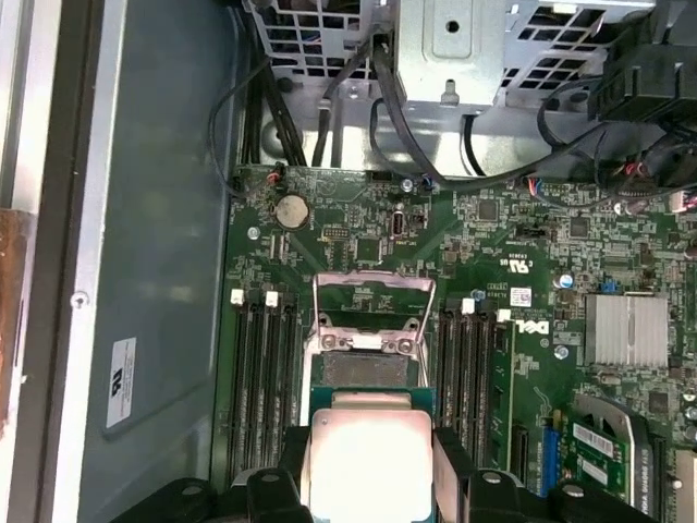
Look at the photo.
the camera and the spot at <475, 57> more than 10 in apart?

no

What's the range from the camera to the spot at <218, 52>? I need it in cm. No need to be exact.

24 cm.

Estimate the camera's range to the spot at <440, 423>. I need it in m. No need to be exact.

The spot at <440, 423> sits about 0.26 m away.

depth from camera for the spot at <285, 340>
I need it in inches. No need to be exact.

About 10 in from the camera.

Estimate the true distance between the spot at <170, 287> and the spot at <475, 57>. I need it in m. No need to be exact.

approx 0.17 m

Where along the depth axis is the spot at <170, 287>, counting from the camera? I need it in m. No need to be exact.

It's roughly 0.20 m from the lens.

